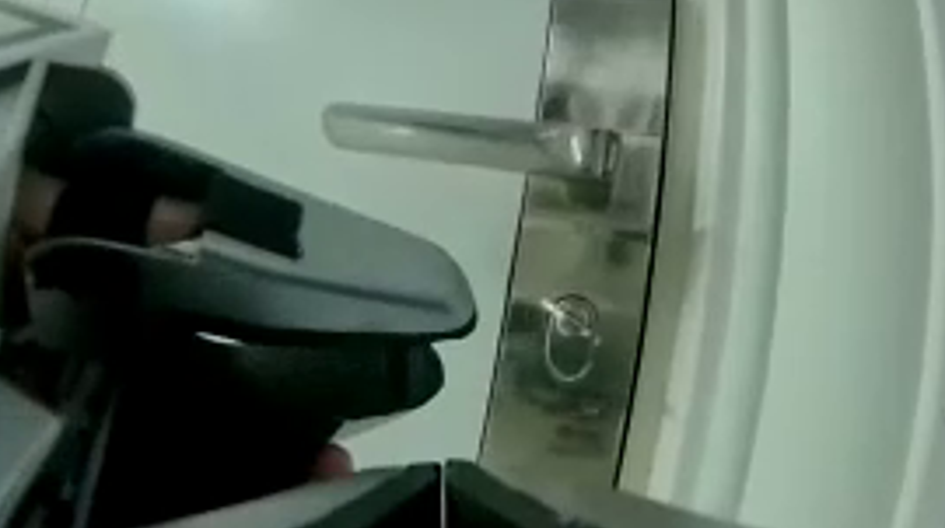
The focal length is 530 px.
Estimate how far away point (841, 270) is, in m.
0.184
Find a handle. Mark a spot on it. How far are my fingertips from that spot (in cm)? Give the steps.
Where the fingertips would meet: at (413, 461), depth ≈ 10.7 cm
Handle: at (533, 148), depth ≈ 21.1 cm
Forward = object depth − fingertip depth = 21.1 − 10.7 = 10.4 cm
Right of the fingertips ≈ 4.2 cm
Down from the fingertips ≈ -7.9 cm
Distance = √(forward² + right² + down²) = √(10.4² + 4.2² + (-7.9)²) = 13.7 cm
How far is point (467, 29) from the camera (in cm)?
30.6
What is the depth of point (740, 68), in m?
0.223
